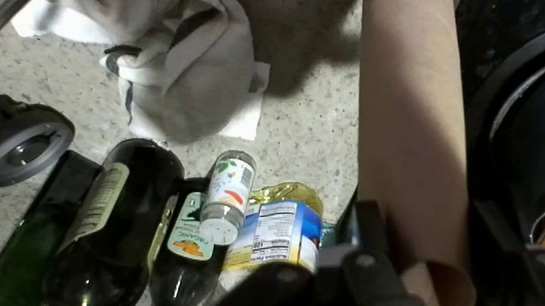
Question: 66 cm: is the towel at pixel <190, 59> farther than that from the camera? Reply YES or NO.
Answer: NO.

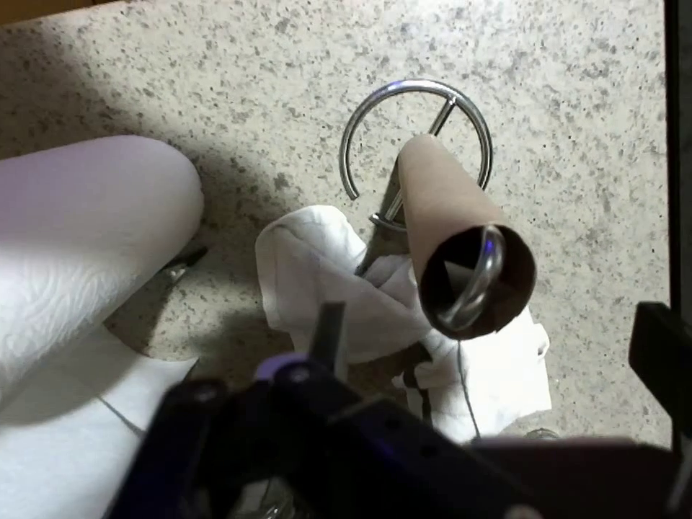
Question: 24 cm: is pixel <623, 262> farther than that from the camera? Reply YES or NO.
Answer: YES.

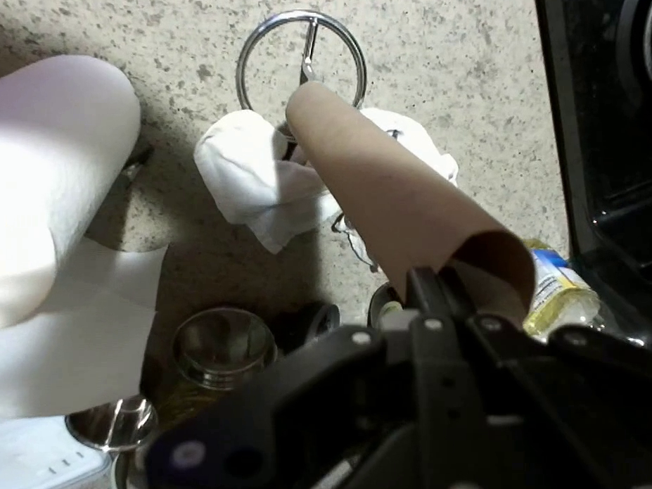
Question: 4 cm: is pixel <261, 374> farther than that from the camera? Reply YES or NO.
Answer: YES.

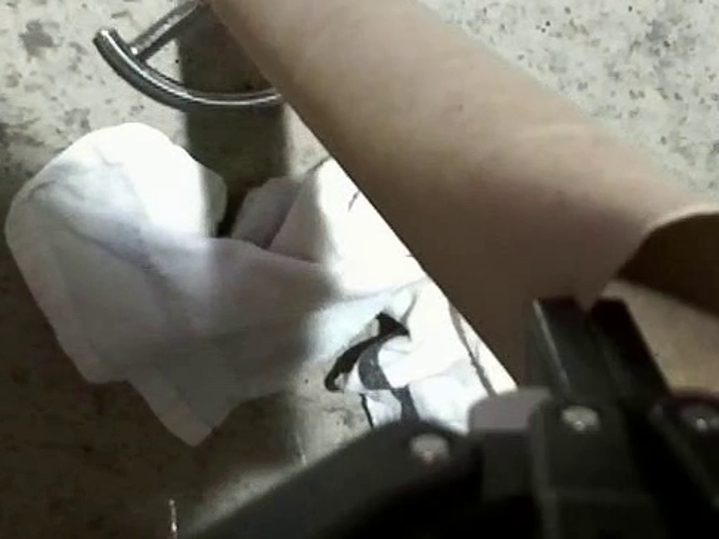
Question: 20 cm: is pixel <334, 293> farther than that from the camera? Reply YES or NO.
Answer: YES.

